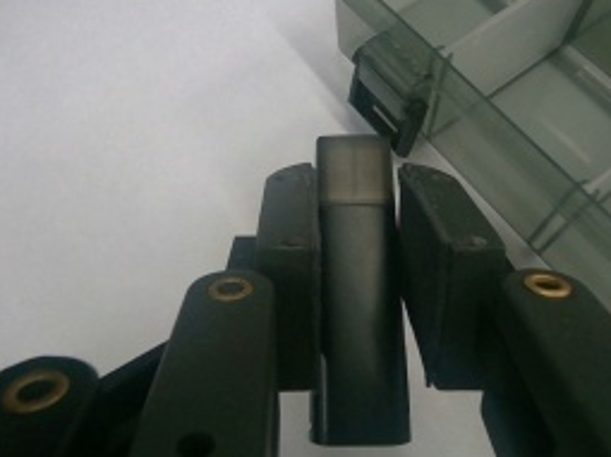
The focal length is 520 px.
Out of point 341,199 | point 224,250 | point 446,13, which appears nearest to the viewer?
point 341,199

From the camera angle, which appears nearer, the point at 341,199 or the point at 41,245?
the point at 341,199

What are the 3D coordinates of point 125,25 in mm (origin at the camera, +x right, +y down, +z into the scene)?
(-68, -77, 196)

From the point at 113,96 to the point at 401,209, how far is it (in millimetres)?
127

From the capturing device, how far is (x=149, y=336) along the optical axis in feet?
0.496

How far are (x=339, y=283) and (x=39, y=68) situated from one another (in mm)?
156

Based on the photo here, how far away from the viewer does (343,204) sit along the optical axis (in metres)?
0.105

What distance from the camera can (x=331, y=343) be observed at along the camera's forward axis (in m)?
0.096

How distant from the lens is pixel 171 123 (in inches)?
7.00

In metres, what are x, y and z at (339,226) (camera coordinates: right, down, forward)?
(0.007, 0.000, 0.103)

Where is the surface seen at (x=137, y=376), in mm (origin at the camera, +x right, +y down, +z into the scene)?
(-23, 20, 71)

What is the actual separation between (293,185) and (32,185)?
0.113 meters

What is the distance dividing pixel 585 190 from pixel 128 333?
4.95 inches

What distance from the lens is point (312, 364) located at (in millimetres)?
86

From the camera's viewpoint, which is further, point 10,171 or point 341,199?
point 10,171

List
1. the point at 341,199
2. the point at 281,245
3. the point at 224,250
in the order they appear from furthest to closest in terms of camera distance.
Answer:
1. the point at 224,250
2. the point at 341,199
3. the point at 281,245

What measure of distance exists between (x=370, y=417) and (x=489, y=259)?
0.120 ft

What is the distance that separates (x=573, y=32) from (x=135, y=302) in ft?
0.539

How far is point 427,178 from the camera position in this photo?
9.9 cm

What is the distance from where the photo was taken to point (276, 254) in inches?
3.14

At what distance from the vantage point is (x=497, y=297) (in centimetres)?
7.4

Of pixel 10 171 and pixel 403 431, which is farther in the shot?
pixel 10 171

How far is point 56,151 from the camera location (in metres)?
0.177
